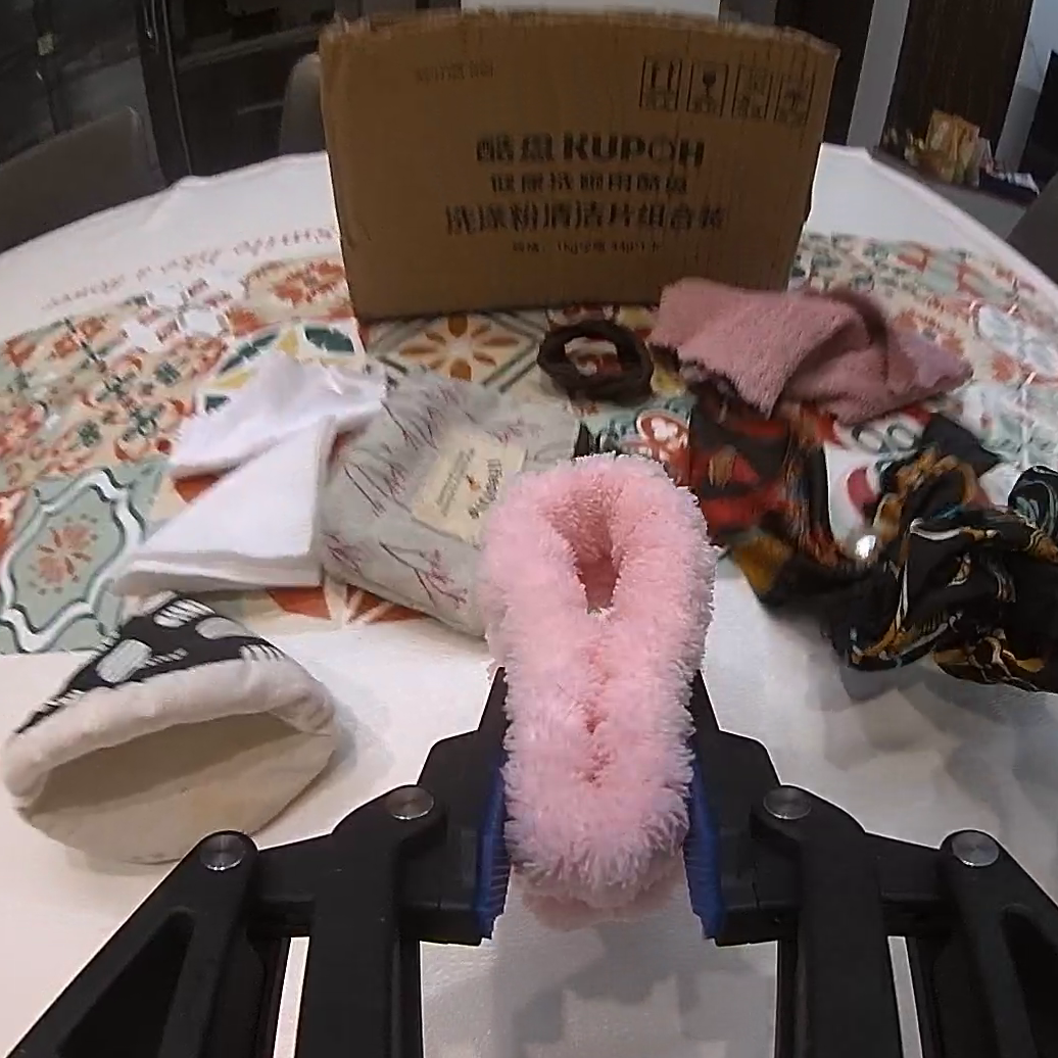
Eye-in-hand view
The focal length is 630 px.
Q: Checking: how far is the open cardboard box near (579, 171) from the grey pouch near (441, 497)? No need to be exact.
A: The distance is about 16 cm.
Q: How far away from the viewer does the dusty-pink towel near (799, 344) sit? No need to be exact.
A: Close to 25 cm.
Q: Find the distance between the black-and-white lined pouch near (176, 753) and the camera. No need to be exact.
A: The depth is 13 cm.
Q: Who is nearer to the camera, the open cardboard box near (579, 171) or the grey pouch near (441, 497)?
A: Closer: the grey pouch
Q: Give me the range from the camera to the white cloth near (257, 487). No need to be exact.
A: Estimated at 20 cm.
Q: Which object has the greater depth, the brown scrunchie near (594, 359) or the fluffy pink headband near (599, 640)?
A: My answer is the brown scrunchie.
